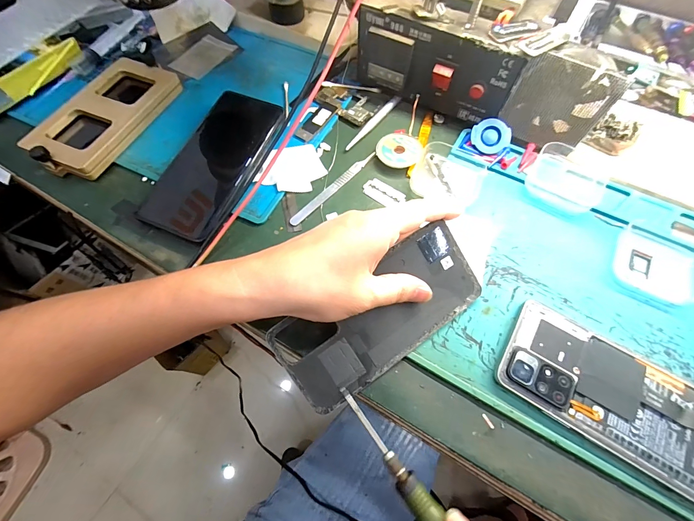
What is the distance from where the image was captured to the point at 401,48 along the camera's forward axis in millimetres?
303

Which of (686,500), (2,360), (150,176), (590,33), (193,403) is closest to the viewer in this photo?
(2,360)

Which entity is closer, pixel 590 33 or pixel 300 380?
pixel 300 380

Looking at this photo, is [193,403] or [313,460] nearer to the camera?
[313,460]

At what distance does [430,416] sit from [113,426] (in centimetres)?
104.0

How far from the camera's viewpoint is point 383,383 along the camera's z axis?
0.228 metres

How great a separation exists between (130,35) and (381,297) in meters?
0.462

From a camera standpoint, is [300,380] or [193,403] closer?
[300,380]

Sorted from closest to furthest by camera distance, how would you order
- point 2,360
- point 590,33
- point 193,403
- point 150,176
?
point 2,360, point 150,176, point 590,33, point 193,403

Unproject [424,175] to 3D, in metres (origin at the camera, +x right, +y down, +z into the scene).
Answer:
(0.077, -0.084, 0.307)

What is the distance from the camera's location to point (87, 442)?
33.93 inches

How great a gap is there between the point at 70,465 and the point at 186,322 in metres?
1.057

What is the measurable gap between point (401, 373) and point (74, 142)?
15.89 inches

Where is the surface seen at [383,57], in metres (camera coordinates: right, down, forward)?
(0.037, -0.209, 0.321)

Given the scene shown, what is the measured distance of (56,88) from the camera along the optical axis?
0.358 meters

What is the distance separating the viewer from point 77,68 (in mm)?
366

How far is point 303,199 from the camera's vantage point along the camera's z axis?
0.301 meters

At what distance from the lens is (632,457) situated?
0.652 feet

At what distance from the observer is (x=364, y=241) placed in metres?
0.192

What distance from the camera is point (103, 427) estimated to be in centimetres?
87.8

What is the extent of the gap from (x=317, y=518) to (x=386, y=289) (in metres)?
0.331

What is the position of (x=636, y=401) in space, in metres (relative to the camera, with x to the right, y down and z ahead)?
(0.197, 0.096, 0.211)

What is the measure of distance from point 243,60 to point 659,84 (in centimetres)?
50.2
